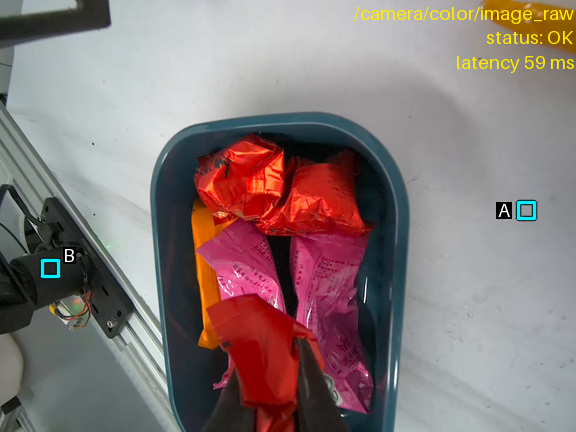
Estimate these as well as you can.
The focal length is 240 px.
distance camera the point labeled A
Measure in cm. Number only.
14.2
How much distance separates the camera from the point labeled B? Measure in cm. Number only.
27.2
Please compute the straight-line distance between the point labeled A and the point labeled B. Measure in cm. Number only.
43.7
